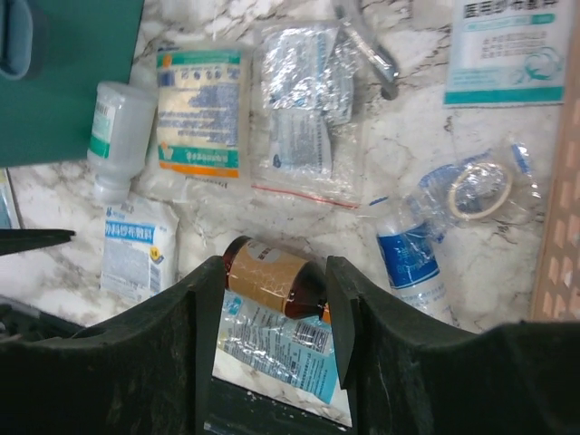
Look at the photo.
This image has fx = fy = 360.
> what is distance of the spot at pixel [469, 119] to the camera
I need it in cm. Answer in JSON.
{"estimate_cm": 21.2}
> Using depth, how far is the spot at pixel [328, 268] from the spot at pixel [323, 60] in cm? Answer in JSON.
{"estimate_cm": 14.4}
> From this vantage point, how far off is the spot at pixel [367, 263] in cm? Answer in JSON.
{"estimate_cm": 26.0}
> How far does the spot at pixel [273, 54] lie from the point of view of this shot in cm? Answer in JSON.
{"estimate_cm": 23.4}
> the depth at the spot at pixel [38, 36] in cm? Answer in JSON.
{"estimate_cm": 20.3}
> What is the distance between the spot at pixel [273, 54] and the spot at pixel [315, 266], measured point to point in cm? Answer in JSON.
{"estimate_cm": 14.7}
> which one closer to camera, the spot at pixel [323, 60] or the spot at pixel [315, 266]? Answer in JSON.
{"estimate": "spot at pixel [323, 60]"}
